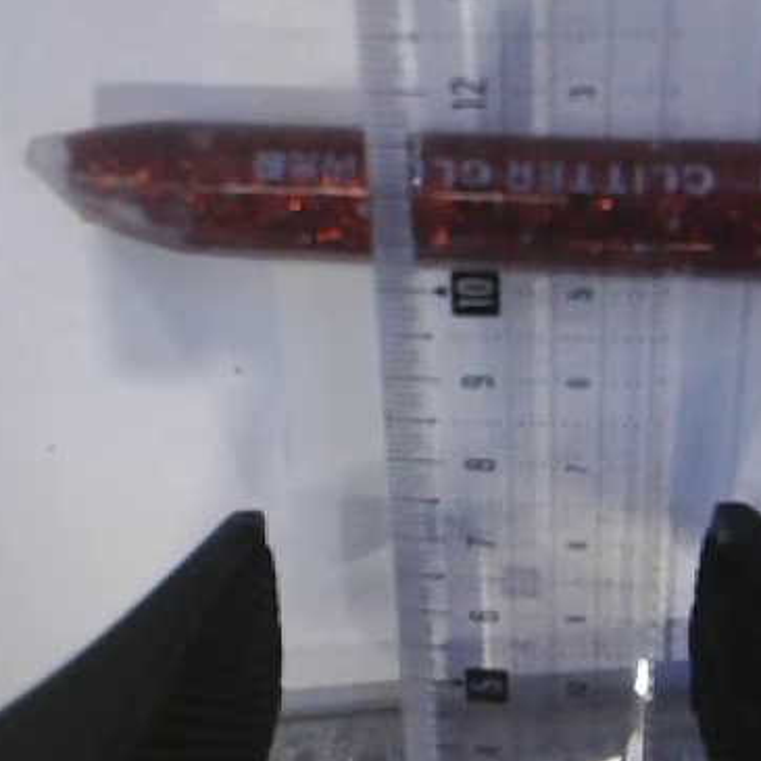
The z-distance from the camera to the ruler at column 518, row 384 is 118 mm.
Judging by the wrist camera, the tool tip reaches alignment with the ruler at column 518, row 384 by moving up.
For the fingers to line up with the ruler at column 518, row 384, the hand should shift 5 mm right.
